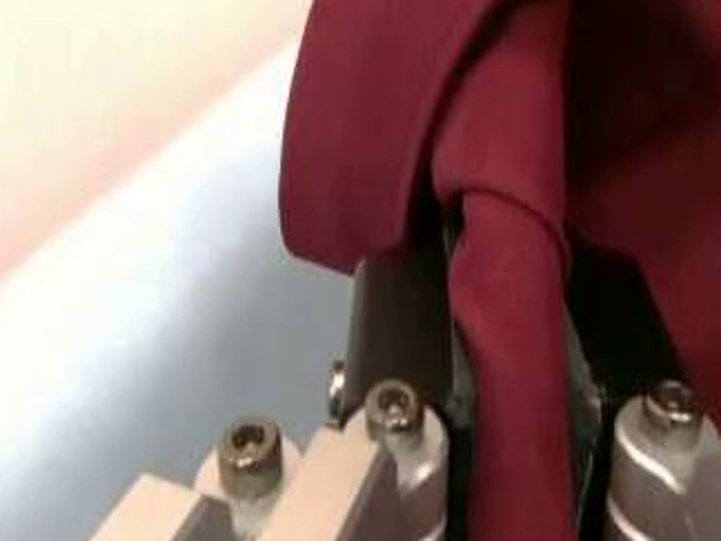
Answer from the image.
By my estimate, the spot at (257, 221) is 16.5 inches from the camera.
In camera coordinates, the spot at (219, 341) has a depth of 15.8 inches.
By my estimate, the spot at (5, 490) is 12.9 inches from the camera.
Between the spot at (34, 450) and the spot at (248, 303), the more distant from the lens is the spot at (248, 303).
Between the spot at (172, 246) and the spot at (314, 337), the lens is nearest to the spot at (172, 246).
